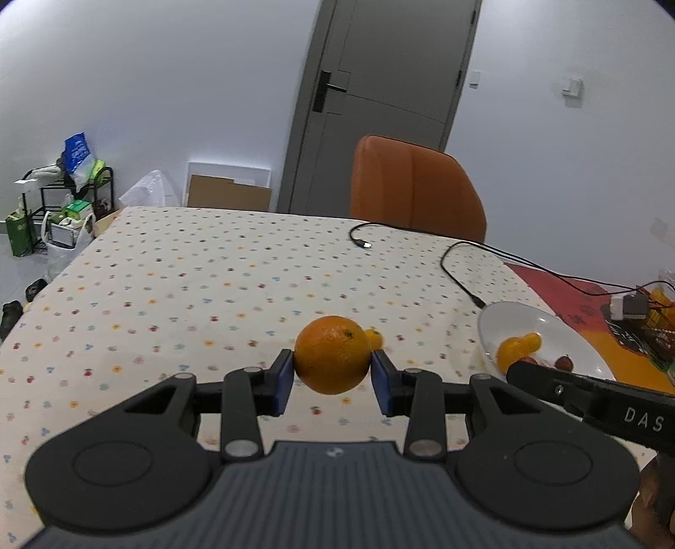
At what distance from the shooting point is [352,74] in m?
1.364

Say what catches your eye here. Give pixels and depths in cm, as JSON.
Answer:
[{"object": "orange", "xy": [332, 355], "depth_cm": 13.9}, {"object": "worktop", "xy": [169, 287], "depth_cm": 28.6}]

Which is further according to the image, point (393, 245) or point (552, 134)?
point (552, 134)

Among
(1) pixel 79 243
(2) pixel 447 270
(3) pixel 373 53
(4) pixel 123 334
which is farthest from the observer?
(3) pixel 373 53

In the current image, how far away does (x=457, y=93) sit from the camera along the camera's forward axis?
1.466 m

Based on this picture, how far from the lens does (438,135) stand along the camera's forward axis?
1614 millimetres

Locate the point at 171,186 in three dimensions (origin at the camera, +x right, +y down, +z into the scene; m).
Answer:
(-0.890, -0.527, 1.498)

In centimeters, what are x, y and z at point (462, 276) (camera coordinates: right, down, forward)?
(19.6, -0.9, 45.5)

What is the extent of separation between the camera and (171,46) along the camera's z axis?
3.579ft

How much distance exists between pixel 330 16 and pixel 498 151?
3.527ft

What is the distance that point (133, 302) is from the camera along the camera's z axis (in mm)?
253

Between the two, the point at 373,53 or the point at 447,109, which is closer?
the point at 373,53

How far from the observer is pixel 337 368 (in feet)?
0.455

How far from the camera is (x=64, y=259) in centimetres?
109.6

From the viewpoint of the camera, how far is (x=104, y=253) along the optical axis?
0.302 m

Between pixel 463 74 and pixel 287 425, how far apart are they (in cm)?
192.2

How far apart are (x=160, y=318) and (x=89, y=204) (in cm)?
146.3

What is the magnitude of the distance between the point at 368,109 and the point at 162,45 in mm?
1168
